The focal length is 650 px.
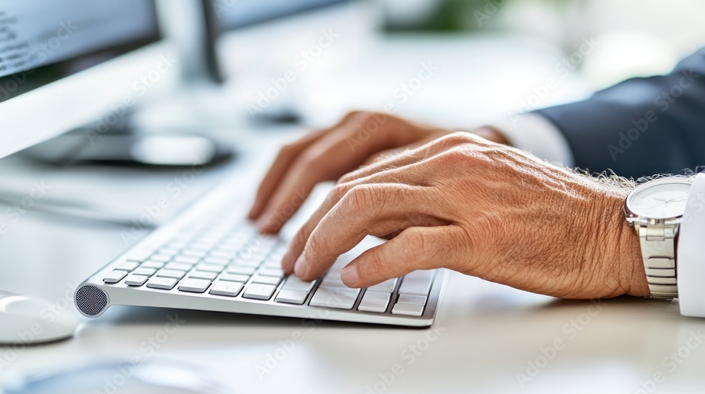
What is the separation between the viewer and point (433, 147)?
0.59 m

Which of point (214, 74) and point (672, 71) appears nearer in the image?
point (672, 71)

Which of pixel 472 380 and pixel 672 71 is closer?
pixel 472 380

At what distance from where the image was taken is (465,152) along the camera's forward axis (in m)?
0.55

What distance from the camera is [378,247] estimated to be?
495mm

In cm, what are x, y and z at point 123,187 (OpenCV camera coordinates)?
(-30, -1, 84)

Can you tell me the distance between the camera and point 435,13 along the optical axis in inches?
85.5

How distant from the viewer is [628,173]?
0.76 metres

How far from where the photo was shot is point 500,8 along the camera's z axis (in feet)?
7.02

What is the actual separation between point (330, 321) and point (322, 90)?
38.0 inches

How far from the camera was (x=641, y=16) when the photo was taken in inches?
84.2

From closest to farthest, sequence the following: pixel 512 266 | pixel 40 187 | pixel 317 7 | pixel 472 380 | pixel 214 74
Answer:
pixel 472 380, pixel 512 266, pixel 40 187, pixel 214 74, pixel 317 7

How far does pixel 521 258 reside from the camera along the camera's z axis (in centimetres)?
51

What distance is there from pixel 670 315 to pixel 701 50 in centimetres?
50

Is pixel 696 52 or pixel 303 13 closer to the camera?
pixel 696 52

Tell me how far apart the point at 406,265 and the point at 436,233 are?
1.3 inches

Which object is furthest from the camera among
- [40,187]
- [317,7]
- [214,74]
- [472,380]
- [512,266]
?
[317,7]

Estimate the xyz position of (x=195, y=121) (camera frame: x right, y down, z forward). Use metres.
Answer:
(-0.28, -0.14, 1.16)

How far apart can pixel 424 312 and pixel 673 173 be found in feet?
1.51

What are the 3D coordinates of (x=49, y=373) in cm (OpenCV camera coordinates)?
(-19, 11, 40)

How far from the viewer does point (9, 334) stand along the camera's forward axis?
46 centimetres

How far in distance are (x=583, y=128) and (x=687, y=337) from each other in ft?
1.15

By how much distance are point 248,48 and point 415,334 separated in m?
0.77
